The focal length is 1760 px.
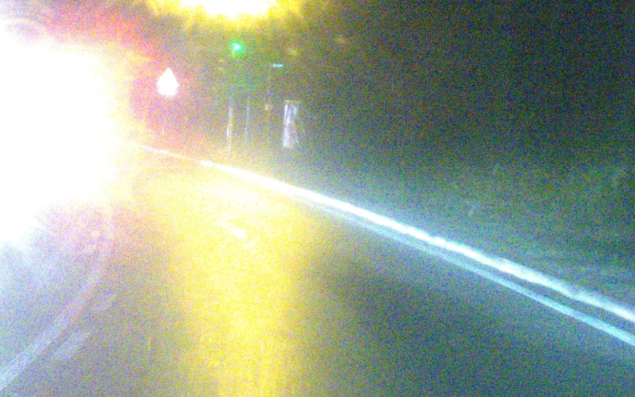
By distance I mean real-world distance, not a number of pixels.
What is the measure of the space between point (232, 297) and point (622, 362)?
16.7 ft

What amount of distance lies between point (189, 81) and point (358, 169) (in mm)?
34822

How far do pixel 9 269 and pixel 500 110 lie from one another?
11.6m

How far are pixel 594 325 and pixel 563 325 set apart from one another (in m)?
0.49

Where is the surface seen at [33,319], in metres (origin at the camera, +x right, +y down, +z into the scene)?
(-2.26, 0.95, 14.08)

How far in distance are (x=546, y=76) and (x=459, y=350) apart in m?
17.0

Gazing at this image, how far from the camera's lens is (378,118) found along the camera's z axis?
34.7 metres

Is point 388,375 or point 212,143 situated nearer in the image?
point 388,375

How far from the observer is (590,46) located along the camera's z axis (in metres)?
26.4

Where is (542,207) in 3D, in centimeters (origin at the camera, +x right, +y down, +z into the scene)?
(334, 14, 2594)

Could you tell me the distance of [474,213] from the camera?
25.9 metres

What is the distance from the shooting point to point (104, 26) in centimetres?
7091

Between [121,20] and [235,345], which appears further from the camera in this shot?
[121,20]

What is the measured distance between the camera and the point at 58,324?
13597 millimetres

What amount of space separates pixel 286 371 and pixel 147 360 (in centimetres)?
114

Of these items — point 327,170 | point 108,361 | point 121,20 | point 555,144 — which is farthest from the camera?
point 121,20

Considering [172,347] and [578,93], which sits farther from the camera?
[578,93]

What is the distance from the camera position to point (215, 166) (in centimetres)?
7162

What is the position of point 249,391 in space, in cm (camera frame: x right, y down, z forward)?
(-39, 111, 1028)

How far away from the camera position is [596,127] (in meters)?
25.9

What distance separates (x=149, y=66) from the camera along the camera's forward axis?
71281 mm

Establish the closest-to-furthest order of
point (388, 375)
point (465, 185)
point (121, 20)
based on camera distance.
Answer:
point (388, 375), point (465, 185), point (121, 20)

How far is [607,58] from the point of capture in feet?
86.4
